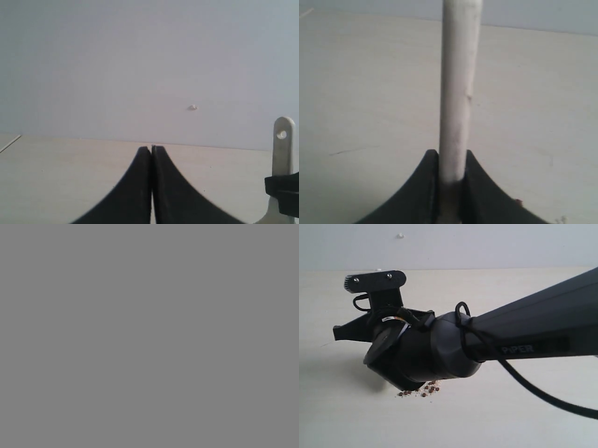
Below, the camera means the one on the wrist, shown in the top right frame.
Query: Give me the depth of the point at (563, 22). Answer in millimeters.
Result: 434
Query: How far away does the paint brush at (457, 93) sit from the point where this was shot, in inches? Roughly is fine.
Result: 3
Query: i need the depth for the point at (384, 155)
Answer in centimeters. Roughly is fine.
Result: 30
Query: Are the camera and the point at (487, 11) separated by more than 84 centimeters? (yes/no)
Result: No.
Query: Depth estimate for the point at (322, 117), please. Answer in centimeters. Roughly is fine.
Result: 36
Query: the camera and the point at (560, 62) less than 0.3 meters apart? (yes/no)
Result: No.
